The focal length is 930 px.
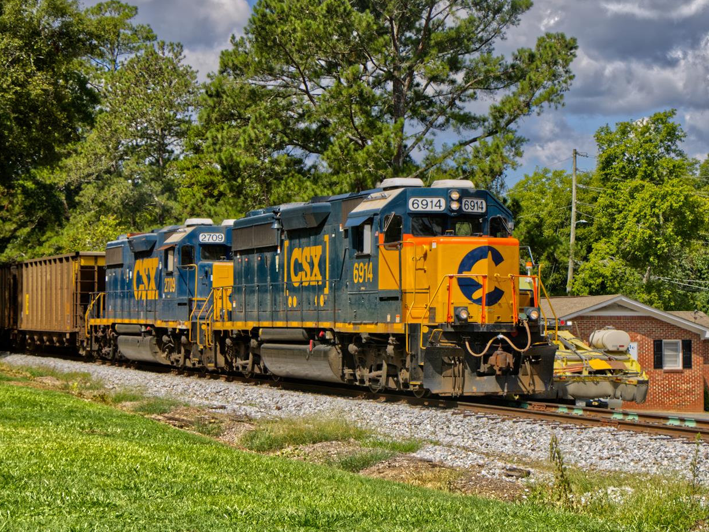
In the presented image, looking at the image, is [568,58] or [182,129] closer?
[568,58]

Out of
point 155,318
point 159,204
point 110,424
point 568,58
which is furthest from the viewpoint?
point 159,204

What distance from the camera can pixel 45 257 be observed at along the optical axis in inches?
1440

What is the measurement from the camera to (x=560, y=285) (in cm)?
5833

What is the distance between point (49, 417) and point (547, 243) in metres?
29.5

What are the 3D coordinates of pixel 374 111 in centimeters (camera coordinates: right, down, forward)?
(80, -625, 3779)

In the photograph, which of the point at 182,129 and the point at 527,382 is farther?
the point at 182,129

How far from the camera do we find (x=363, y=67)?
37.3m

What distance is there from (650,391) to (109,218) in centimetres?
3315

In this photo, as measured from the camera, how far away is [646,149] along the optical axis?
46.4 metres

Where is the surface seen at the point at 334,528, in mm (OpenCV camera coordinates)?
(-168, 2239, 7902)

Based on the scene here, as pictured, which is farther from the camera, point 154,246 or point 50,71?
point 50,71

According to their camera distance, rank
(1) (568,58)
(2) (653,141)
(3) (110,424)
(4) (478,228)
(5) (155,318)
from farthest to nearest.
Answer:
1. (2) (653,141)
2. (1) (568,58)
3. (5) (155,318)
4. (4) (478,228)
5. (3) (110,424)

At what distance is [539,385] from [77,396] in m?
10.7

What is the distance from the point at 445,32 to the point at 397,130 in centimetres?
489

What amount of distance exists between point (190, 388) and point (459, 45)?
804 inches

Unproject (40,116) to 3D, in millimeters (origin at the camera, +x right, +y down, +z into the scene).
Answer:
(-12453, -5916, 36779)

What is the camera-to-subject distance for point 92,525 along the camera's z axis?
7.62m

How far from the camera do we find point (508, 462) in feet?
41.9

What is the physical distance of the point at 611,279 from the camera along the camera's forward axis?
45117 millimetres

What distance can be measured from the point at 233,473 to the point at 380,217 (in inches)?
349

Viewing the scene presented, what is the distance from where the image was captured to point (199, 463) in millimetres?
11391

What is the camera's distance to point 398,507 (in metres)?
8.88
